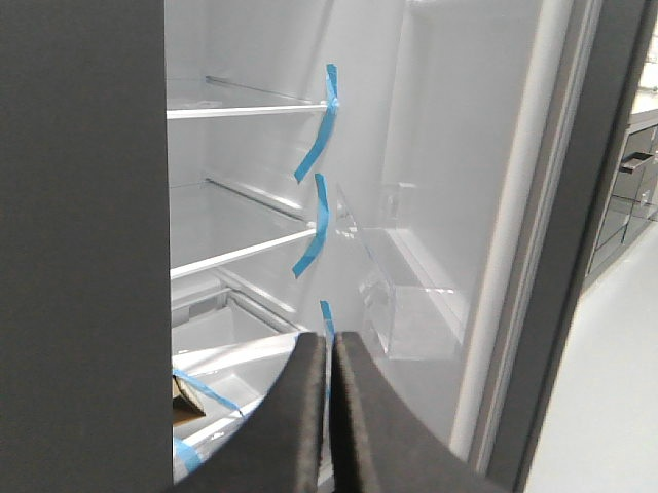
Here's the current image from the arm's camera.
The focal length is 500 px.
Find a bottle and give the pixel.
Not in this picture.
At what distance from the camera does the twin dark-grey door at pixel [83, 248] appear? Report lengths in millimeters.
316
